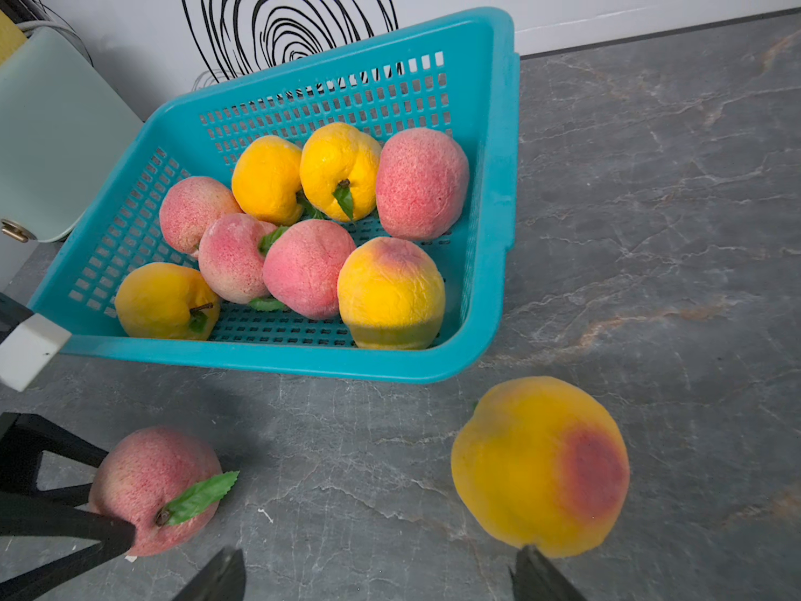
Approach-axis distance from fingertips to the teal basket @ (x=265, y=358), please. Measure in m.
0.09 m

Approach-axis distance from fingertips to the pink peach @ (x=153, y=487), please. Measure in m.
0.09 m

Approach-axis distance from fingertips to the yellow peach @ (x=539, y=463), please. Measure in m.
0.05 m

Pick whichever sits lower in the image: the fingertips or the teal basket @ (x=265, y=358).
the fingertips

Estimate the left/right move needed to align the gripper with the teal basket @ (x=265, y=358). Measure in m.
left by 0.06 m

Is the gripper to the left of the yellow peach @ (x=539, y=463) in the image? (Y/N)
Y

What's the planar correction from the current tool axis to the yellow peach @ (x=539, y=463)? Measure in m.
right by 0.07 m, then down by 0.03 m

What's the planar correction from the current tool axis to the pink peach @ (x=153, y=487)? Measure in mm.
left by 137 mm, then down by 92 mm

